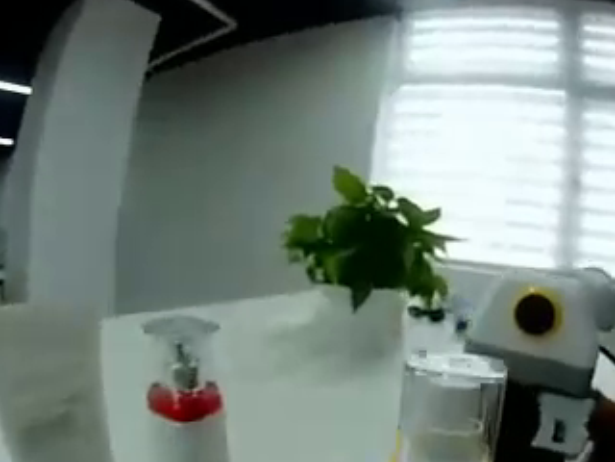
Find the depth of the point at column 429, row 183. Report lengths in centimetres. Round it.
236 cm
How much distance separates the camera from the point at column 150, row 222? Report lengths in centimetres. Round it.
360 cm
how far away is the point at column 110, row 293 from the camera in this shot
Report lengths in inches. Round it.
104 in
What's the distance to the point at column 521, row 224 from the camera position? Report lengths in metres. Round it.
2.06 m
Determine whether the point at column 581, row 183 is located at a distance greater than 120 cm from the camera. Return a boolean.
true
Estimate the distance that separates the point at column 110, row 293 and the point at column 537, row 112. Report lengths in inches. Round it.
118 in
